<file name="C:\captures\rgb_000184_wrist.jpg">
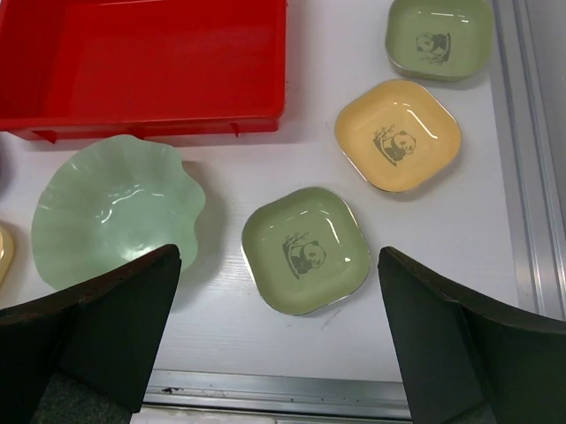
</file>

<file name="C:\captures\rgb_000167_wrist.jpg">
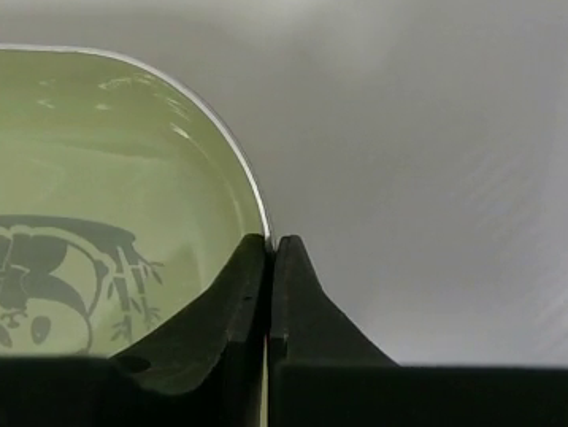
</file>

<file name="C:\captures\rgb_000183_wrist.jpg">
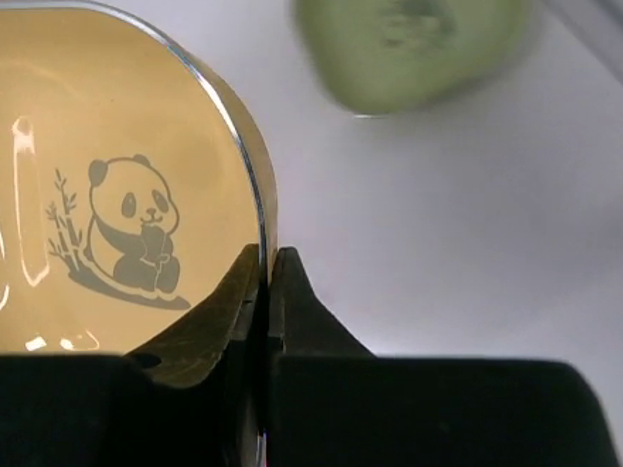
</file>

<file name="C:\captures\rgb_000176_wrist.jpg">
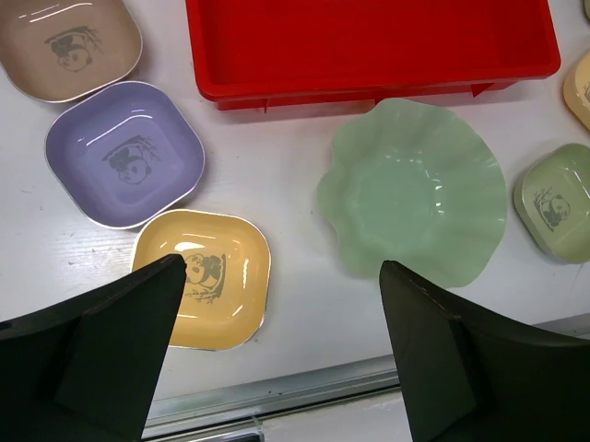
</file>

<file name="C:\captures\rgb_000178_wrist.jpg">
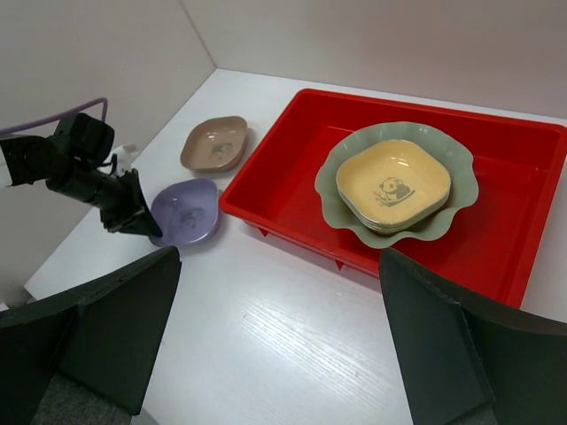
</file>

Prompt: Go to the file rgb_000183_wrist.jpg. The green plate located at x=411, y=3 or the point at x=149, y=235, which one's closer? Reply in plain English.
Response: Between the point at x=149, y=235 and the green plate located at x=411, y=3, the one that comes first in depth is the point at x=149, y=235.

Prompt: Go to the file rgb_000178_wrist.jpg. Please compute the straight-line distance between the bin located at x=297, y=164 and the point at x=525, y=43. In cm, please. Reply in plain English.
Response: The distance of the bin located at x=297, y=164 from the point at x=525, y=43 is about 39.8 centimeters.

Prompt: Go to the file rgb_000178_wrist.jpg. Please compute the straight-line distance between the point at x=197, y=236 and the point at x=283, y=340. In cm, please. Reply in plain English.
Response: The direct distance between the point at x=197, y=236 and the point at x=283, y=340 works out to 25.3 centimeters.

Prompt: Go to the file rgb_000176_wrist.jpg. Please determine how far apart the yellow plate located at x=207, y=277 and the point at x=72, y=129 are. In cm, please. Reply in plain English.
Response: Between the yellow plate located at x=207, y=277 and the point at x=72, y=129, the distance is 21.7 centimeters.

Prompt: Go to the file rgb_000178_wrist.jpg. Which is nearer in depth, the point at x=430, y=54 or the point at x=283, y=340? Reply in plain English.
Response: Of the point at x=430, y=54 and the point at x=283, y=340, the lower depth value goes to the point at x=283, y=340.

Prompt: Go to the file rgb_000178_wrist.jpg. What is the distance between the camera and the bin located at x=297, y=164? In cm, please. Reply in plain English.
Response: The distance from the camera to the bin located at x=297, y=164 is 66.7 centimeters.

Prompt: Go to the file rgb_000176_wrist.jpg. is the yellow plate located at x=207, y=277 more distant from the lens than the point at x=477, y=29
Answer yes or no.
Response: No

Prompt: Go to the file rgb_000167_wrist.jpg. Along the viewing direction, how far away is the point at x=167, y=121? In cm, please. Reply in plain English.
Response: Seen from the camera, the point at x=167, y=121 lies at a depth of 16.7 centimeters.

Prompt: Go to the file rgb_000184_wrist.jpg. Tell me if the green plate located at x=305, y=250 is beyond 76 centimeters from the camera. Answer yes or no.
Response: No

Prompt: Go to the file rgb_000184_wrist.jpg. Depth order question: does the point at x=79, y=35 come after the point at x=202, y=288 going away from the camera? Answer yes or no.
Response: Yes

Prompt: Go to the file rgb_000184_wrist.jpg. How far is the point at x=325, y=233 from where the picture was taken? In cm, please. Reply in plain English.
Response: The point at x=325, y=233 appears at a camera distance of 46.0 centimeters.

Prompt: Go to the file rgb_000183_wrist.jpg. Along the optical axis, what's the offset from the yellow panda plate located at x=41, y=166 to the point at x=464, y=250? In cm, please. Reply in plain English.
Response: How much farther the point at x=464, y=250 is than the yellow panda plate located at x=41, y=166 from the camera: 17.7 centimeters.

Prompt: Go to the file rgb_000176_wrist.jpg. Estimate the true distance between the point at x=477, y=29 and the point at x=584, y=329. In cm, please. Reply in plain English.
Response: In the real scene, the point at x=477, y=29 and the point at x=584, y=329 are separated by 44.4 centimeters, point to point.

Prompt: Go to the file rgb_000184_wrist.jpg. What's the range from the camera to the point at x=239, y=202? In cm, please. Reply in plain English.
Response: Along the camera's viewing axis, the point at x=239, y=202 is 48.2 centimeters out.

